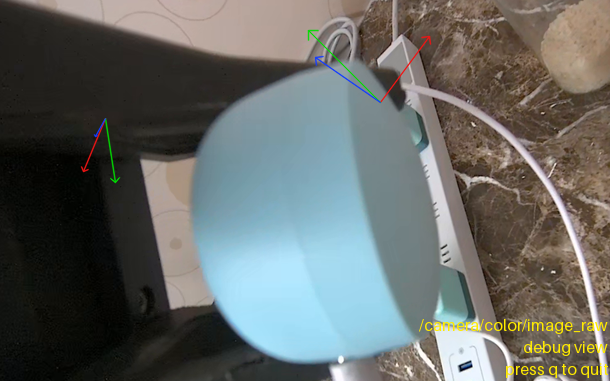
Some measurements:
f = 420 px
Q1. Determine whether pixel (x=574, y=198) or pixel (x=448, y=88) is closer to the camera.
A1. pixel (x=574, y=198)

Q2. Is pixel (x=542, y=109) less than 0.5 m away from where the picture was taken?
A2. yes

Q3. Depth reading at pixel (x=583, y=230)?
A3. around 0.273 m

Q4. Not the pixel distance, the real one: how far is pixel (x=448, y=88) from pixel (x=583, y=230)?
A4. around 0.218 m

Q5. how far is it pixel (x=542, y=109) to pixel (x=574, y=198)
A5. around 0.086 m

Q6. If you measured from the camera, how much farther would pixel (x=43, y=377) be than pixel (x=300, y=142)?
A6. around 0.038 m

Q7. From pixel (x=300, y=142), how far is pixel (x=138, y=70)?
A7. around 0.039 m

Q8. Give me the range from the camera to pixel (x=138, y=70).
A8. around 0.078 m

